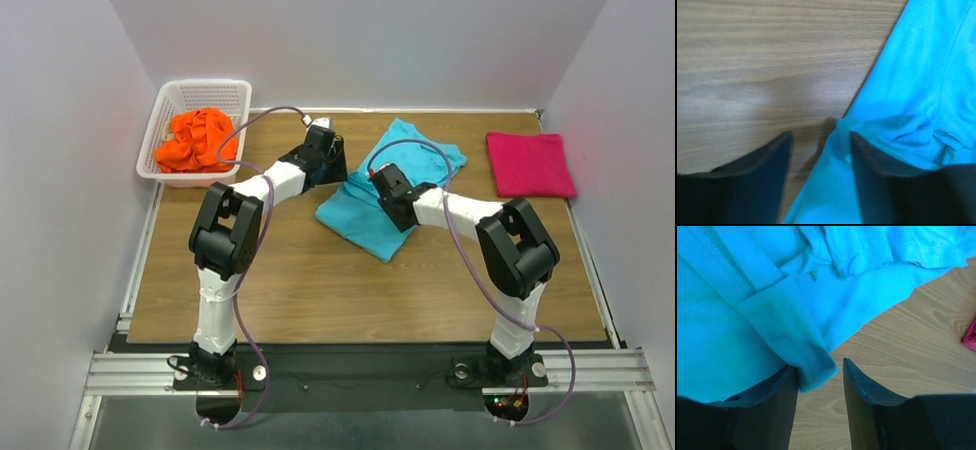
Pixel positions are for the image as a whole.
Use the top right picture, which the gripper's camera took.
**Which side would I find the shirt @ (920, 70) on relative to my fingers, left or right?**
right

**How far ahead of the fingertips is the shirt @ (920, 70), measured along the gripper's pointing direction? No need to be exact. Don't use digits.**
three inches

